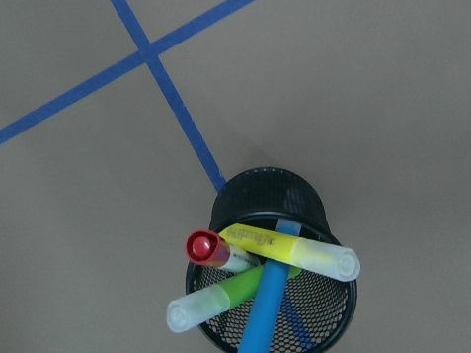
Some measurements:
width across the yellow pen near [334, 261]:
14 mm
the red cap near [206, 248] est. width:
15 mm
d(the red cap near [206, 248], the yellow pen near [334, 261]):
61 mm
